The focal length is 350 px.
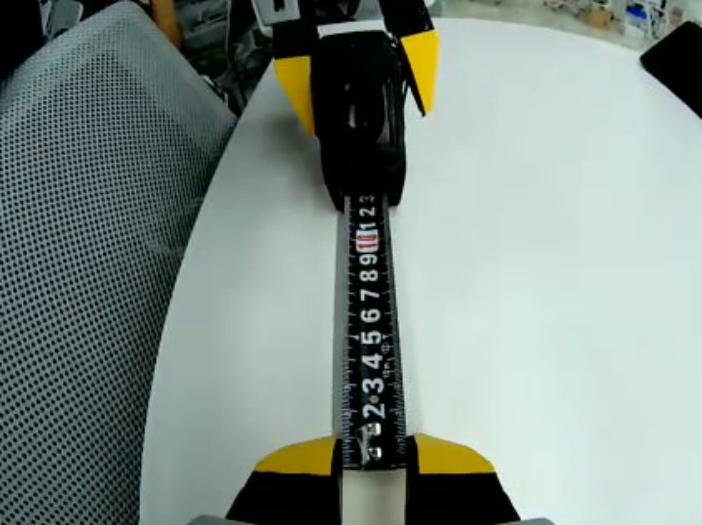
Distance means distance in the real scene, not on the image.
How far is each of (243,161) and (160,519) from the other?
220 mm

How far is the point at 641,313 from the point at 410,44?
191 millimetres

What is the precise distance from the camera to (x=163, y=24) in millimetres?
567

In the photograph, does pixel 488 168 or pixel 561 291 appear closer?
pixel 561 291

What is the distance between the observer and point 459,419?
0.408 ft

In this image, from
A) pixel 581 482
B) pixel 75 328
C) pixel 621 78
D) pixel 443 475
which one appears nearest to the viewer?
pixel 443 475

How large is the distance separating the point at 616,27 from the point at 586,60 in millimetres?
3674

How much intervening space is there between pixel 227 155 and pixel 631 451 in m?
0.301

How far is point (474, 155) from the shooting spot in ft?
0.702

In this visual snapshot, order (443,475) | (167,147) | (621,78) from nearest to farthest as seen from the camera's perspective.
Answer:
(443,475) < (167,147) < (621,78)

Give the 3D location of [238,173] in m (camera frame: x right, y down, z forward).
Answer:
(-0.076, -0.060, 0.225)

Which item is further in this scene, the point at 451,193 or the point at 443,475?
the point at 451,193

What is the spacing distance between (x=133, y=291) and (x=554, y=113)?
34.1 centimetres

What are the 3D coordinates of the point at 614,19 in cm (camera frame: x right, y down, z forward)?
(258.1, -247.4, 212.6)

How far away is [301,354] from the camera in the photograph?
147 mm

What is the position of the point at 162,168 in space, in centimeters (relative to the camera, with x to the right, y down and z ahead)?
(-13.6, -6.7, 22.1)

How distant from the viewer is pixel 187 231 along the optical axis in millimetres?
235

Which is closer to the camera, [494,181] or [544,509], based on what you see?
[544,509]

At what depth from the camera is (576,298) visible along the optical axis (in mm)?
148

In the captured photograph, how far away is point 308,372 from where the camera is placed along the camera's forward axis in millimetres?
142

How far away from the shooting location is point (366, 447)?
108 mm

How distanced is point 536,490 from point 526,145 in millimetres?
216

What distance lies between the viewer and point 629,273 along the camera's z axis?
152 millimetres
